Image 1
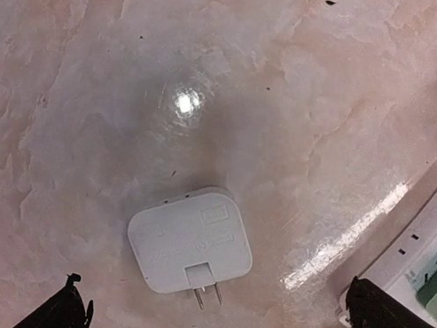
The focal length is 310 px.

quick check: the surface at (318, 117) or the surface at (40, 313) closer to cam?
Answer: the surface at (40, 313)
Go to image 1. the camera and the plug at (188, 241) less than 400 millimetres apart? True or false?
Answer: true
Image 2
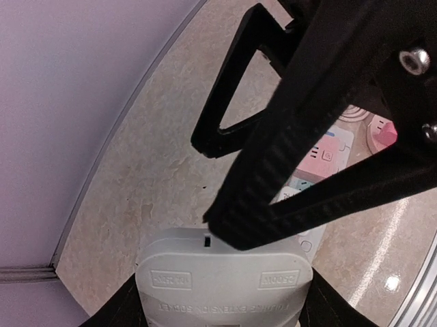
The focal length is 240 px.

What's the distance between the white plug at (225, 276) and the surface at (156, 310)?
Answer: 33 millimetres
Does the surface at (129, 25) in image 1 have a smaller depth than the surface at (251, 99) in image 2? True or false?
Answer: true
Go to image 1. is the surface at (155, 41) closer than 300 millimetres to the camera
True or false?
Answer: true
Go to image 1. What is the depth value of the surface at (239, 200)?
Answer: 185 millimetres
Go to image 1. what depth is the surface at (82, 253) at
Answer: 189 millimetres
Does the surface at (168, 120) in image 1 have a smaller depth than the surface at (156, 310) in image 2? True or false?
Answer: false
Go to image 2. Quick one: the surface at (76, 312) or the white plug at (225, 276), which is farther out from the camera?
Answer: the surface at (76, 312)
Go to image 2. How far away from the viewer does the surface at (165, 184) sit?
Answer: 474 millimetres
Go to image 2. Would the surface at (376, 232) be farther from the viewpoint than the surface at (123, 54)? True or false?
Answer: false
